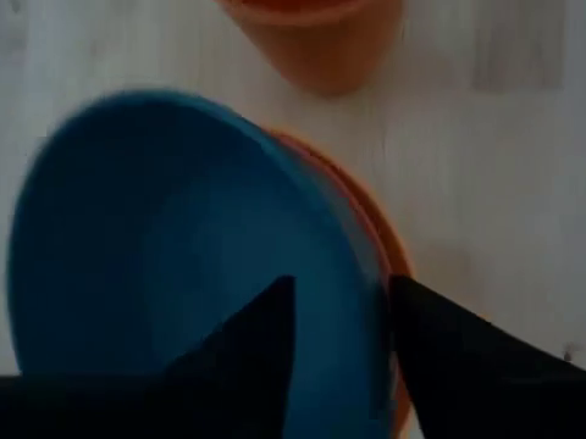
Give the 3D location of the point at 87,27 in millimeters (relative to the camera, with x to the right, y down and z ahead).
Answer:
(-122, -114, 236)

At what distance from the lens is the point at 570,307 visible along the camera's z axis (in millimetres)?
186

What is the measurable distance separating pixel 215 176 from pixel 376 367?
0.090m

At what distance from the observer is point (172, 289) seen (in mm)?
165

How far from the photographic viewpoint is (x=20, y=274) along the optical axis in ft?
0.474

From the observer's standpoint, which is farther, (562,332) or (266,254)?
(562,332)

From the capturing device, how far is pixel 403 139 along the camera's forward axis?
202 millimetres

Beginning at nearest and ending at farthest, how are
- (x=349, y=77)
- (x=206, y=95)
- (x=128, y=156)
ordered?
(x=128, y=156), (x=349, y=77), (x=206, y=95)

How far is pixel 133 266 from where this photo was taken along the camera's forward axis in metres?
0.163

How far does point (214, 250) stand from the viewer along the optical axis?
159 mm

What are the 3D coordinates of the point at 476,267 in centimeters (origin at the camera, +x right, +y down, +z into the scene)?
(9.2, 2.4, 19.4)

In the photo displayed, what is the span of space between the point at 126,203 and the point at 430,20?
0.172m

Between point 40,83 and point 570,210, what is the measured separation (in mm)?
302

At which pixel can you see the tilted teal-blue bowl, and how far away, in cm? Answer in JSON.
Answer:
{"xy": [167, 245], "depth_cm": 16.3}

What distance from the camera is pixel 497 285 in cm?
19.2

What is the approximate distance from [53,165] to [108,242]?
3.6 centimetres

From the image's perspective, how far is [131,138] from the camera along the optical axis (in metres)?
0.137

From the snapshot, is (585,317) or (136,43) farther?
(136,43)
